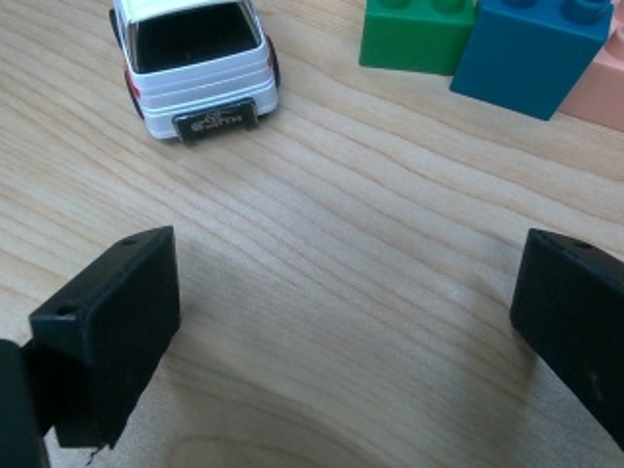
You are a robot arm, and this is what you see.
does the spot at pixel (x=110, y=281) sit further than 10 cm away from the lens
No
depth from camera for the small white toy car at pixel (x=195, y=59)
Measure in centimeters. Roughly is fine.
Depth: 11 cm.
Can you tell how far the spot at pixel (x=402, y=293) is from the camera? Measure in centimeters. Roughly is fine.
10 cm, roughly.
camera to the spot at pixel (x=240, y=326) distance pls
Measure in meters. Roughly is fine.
That's 0.10 m.
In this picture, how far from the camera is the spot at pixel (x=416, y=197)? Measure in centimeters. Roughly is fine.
I'd say 12 cm.
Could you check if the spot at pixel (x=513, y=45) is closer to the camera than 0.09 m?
No
